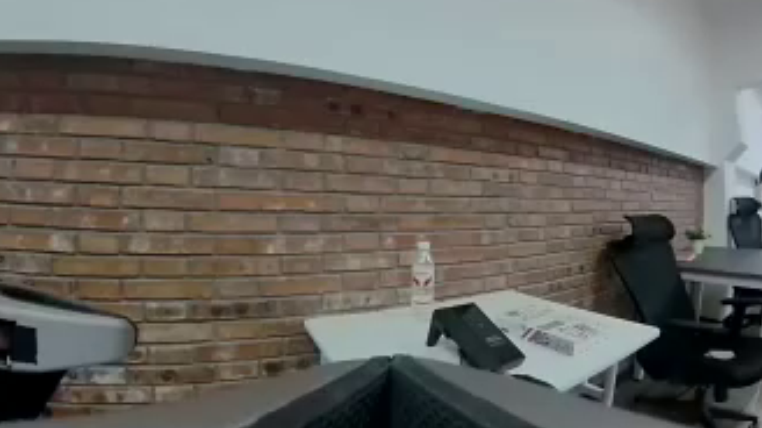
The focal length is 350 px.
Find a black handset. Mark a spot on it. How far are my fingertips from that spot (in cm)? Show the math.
Where the fingertips would meet: pixel (370, 351), depth: about 10.7 cm
Black handset: pixel (468, 326), depth: about 73.1 cm
Forward = object depth - fingertip depth = 73.1 - 10.7 = 62.4 cm
Right of the fingertips: about 17.3 cm
Down from the fingertips: about 25.5 cm
Straight-line distance = sqrt(forward^2 + right^2 + down^2) = sqrt(62.4^2 + 17.3^2 + 25.5^2) = 69.6 cm
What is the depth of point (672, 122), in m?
1.872
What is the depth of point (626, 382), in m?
1.693
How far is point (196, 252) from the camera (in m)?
0.852
